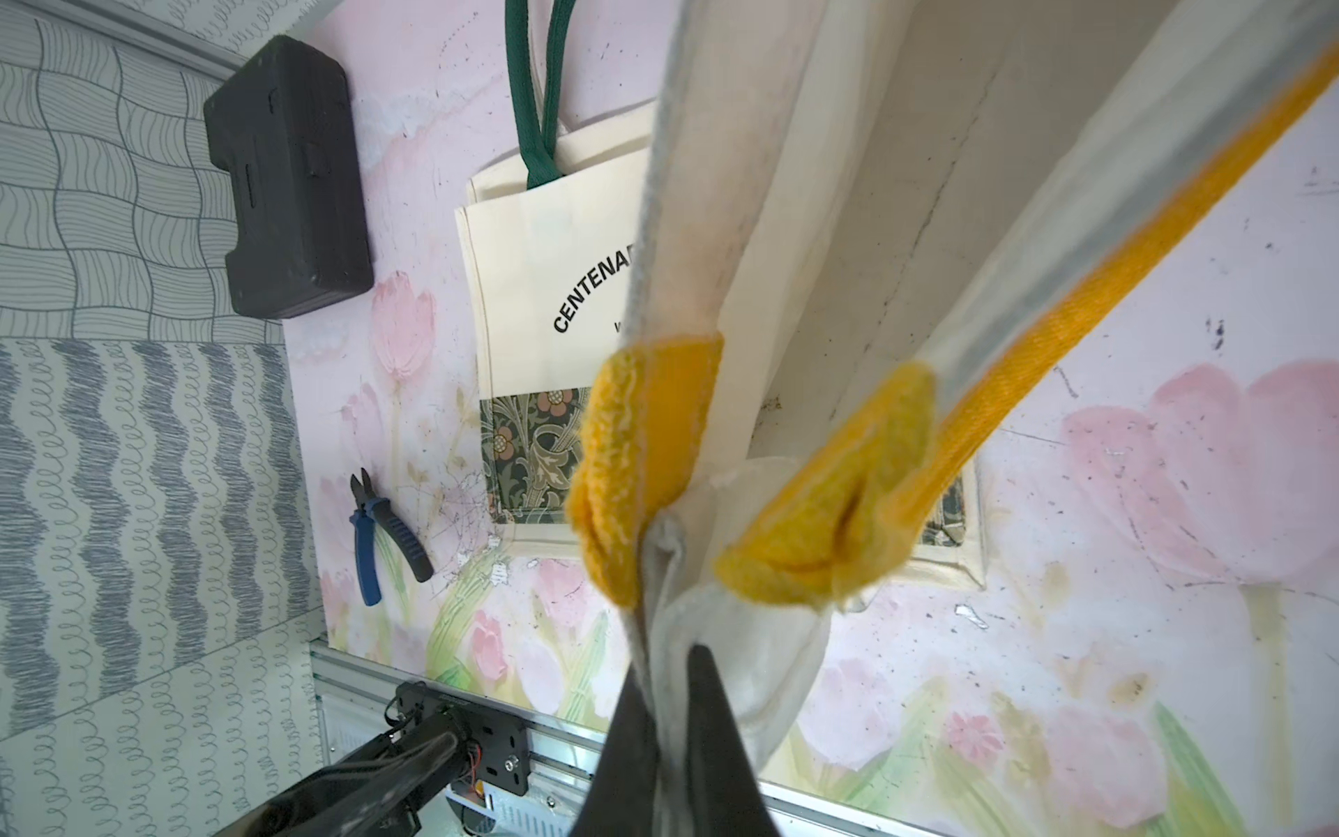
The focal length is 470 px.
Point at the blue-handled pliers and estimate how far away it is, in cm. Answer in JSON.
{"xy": [374, 513], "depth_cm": 52.1}
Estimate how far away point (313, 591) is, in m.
0.666
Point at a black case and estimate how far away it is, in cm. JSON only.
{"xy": [276, 114], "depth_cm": 46.0}
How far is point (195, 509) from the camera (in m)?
0.563
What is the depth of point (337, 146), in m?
0.488
